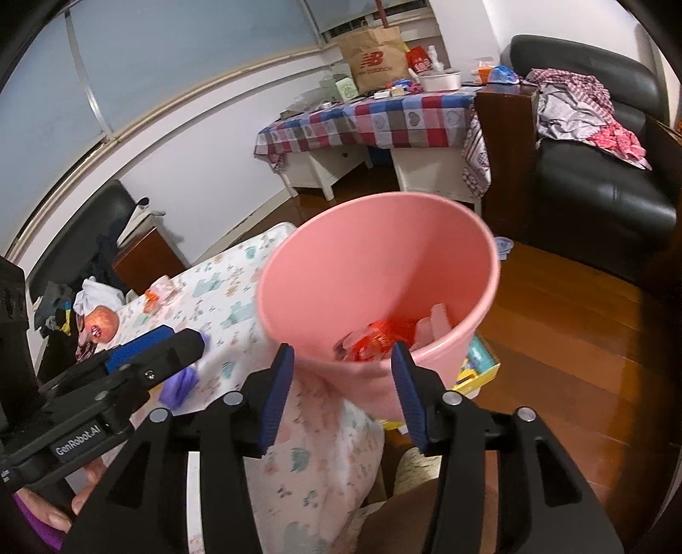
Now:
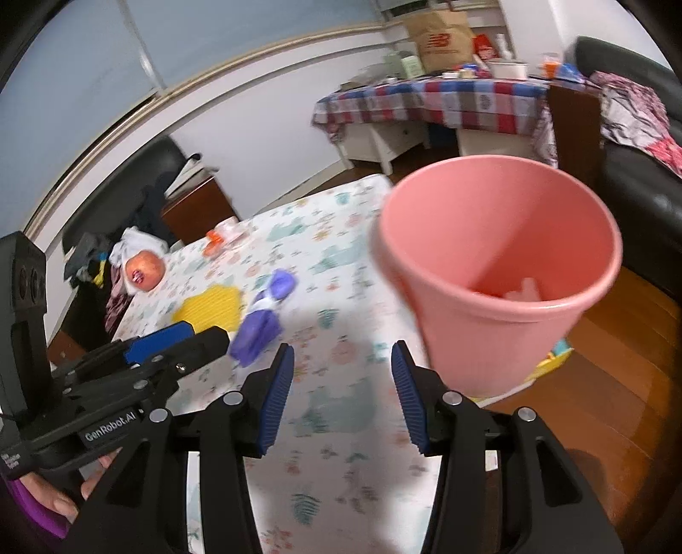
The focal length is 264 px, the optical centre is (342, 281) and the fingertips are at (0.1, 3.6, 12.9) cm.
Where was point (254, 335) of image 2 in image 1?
[176, 387]
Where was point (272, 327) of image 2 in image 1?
[190, 378]
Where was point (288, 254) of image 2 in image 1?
[206, 310]
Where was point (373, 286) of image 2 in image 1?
[258, 341]
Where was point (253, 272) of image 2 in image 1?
[181, 328]
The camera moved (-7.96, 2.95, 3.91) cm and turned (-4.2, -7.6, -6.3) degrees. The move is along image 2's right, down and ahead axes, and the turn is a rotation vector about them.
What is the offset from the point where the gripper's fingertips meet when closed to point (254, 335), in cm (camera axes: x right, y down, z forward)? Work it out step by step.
Match in image 1: (176, 387)
Lens distortion: too large to triangulate
Depth by eye ~ 20.7 cm
Right of the camera ~ -7.3 cm
Down from the camera ~ 4.6 cm
Offset = (right, down, depth) - fingertips = (-7.3, 4.6, 20.7) - (0.1, 3.6, 12.9) = (-7.4, 1.0, 7.8) cm
Between the fingers? no
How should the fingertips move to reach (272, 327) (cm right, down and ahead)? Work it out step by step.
Match in image 1: (190, 378)
Lens distortion: too large to triangulate
Depth by eye ~ 22.3 cm
Right of the camera ~ -6.1 cm
Down from the camera ~ 4.1 cm
Offset = (right, down, depth) - fingertips = (-6.1, 4.1, 22.3) - (0.1, 3.6, 12.9) = (-6.2, 0.5, 9.4) cm
Between the fingers? no
